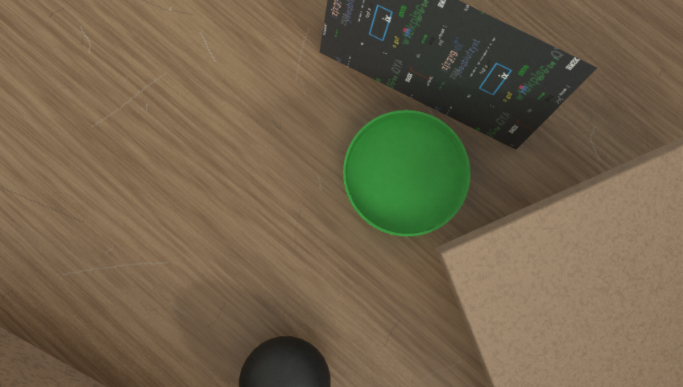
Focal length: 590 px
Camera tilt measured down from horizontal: 84°
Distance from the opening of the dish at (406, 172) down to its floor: 0.9cm
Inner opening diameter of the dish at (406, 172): 5.7cm
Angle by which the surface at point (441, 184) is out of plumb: 90°
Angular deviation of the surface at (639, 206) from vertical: 72°
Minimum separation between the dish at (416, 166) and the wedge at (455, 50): 0.8cm
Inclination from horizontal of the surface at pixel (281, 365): 34°
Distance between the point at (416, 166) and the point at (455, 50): 6.1cm
